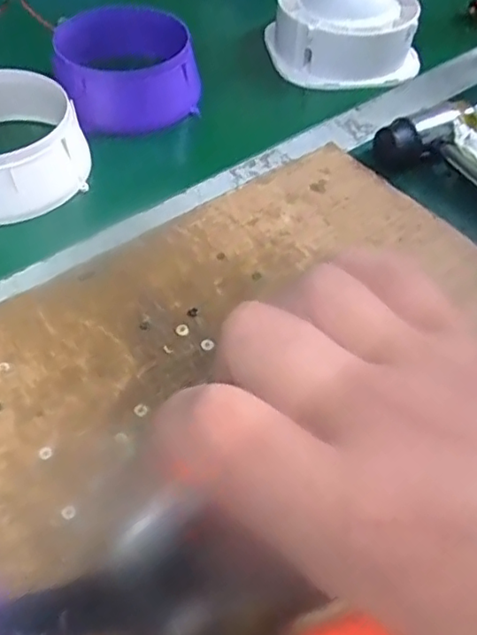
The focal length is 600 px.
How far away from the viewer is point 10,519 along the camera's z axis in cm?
27.3

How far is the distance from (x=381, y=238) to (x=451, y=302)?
0.064 meters

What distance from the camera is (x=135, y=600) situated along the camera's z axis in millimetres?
136

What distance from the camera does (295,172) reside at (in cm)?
43.9

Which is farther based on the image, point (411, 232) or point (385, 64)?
point (385, 64)

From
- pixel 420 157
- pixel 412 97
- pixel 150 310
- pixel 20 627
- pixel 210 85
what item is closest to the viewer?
pixel 20 627

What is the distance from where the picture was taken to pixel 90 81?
1.505ft

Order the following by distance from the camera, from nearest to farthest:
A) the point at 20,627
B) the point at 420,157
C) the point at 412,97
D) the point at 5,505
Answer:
the point at 20,627, the point at 5,505, the point at 420,157, the point at 412,97

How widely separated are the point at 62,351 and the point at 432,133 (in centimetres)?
32.0

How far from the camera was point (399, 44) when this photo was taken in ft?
1.794

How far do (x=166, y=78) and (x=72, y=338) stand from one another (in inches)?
10.20

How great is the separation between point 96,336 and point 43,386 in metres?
0.040

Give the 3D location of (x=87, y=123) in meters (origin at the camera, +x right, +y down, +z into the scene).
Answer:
(-0.124, -0.159, 0.478)

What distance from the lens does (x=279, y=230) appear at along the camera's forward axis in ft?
1.326

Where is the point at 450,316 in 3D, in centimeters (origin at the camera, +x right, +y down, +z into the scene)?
(12.9, -0.1, 36.9)

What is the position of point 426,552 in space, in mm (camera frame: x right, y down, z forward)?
(38, 48, 125)

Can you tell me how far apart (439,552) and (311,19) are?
50.9 centimetres

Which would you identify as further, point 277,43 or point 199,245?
point 277,43

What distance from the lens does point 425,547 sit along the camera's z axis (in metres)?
0.126

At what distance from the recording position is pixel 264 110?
2.586ft

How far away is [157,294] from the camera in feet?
1.188

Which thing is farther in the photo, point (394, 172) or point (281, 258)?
point (394, 172)
